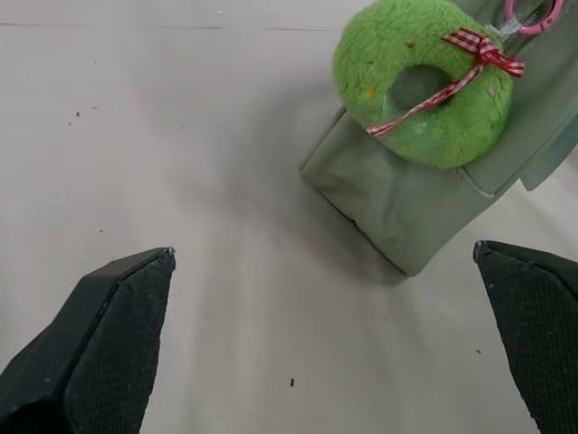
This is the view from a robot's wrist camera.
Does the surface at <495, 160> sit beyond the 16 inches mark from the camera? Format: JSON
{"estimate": false}
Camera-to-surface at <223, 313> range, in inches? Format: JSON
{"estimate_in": 7.5}
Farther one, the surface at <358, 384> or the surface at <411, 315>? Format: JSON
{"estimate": "surface at <411, 315>"}
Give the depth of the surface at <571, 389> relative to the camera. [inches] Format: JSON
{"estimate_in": 2.7}
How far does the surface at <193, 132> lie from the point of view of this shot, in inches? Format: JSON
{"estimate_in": 10.5}
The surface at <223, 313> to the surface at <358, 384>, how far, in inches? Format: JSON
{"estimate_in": 2.6}
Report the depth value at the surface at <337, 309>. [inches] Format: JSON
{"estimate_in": 8.5}
